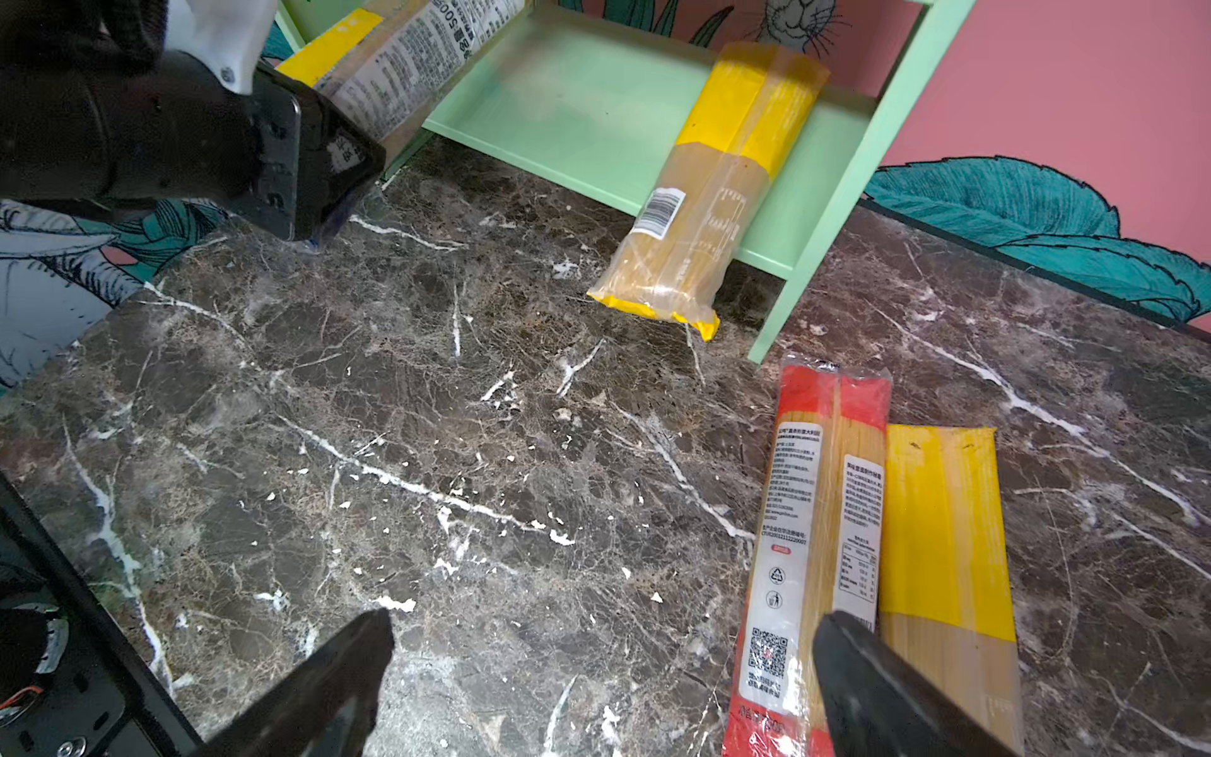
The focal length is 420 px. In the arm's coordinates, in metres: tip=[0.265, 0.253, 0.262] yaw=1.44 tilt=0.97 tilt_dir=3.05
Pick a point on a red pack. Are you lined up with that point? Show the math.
Red pack: at (812, 557)
Spot straight below the gripper: (615, 636)
Offset right in the picture ~ 0.140 m
Offset up in the picture ~ 0.045 m
Picture right, in the arm's axes = (cos(yaw), sin(yaw)) = (cos(1.44), sin(1.44)) = (0.130, 0.991)
Picture up, in the arm's axes = (-sin(yaw), cos(yaw)) = (-0.991, 0.130)
Move = offset right * picture right + offset up * picture up = 0.140 * (0.130, 0.991) + 0.045 * (-0.991, 0.130) = (-0.026, 0.145) m
Goal = tip + move = (0.265, 0.253) + (-0.026, 0.145) = (0.239, 0.398) m
Length of the move = sqrt((-0.026)**2 + 0.145**2) = 0.147 m
Lined up (within 0.02 m)? 0.147 >= 0.02, so no
